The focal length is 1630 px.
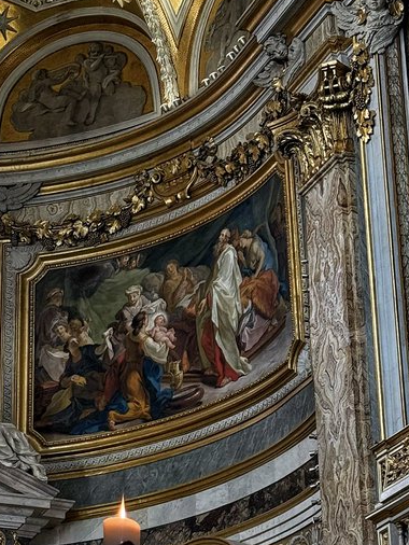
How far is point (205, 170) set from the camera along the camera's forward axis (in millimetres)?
16713

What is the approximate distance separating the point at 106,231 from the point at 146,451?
2663 millimetres

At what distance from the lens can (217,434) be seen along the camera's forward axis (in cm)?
1562

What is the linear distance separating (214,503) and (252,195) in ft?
9.93

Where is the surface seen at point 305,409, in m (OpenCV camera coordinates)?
(0.88, 1.20, 14.28)

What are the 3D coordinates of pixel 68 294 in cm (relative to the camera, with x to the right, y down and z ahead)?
(-148, 24, 1772)

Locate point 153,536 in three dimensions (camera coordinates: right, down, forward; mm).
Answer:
(-496, 2561, 15788)

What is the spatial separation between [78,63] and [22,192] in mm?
1794

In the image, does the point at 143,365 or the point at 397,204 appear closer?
the point at 397,204

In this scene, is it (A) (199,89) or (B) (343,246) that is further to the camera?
(A) (199,89)

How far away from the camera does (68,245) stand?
58.7 feet

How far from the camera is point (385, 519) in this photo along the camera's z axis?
12.2 meters

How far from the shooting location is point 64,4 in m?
19.0

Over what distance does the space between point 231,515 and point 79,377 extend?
9.73 ft

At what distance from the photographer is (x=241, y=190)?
53.0 ft

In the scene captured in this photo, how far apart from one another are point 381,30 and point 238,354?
3654 mm

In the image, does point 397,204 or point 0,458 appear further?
point 0,458

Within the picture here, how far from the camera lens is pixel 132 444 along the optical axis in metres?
16.5

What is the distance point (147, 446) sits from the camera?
16323 mm

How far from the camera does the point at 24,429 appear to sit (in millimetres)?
17256

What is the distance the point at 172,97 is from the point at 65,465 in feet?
13.7
